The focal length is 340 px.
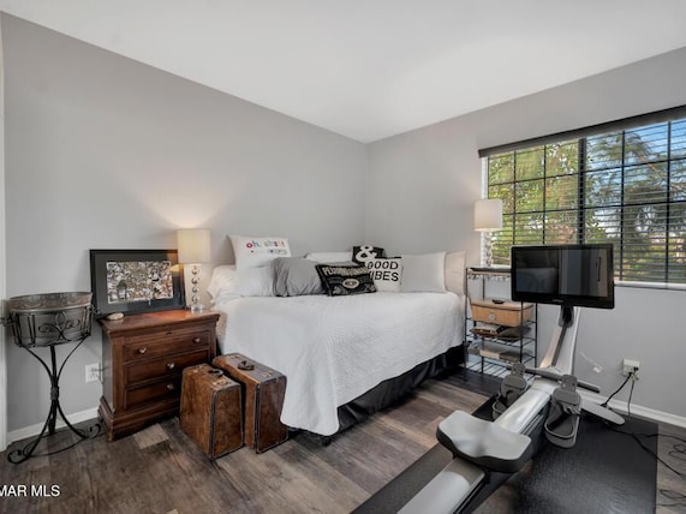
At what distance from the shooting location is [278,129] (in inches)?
136

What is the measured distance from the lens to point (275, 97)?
10.2 ft

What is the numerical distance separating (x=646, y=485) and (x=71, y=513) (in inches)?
100

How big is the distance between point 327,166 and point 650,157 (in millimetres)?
2879

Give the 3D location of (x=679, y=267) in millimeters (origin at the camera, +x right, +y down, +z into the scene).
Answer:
(2312, 70, 2241)

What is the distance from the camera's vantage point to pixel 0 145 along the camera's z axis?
1969 mm

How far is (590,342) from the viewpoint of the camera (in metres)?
2.55

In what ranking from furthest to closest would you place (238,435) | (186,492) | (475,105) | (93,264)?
(475,105) > (93,264) > (238,435) > (186,492)

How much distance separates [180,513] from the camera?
147 cm

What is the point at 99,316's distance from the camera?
2345mm

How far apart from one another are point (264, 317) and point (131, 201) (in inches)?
52.7

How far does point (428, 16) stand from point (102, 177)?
2.37 m

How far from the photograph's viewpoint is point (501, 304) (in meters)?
2.74

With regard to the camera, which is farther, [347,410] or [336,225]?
[336,225]

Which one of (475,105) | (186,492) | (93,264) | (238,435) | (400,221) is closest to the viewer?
(186,492)

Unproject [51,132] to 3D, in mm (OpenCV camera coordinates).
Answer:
(-1836, -785, 2216)

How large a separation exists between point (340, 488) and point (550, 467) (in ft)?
3.36

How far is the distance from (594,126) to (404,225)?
196 centimetres

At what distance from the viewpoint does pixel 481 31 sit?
2117 mm

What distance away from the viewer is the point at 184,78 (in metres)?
2.79

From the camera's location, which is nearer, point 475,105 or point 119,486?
point 119,486

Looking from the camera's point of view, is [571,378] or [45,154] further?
[45,154]

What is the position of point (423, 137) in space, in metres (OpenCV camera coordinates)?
(0.90, -1.32, 3.73)
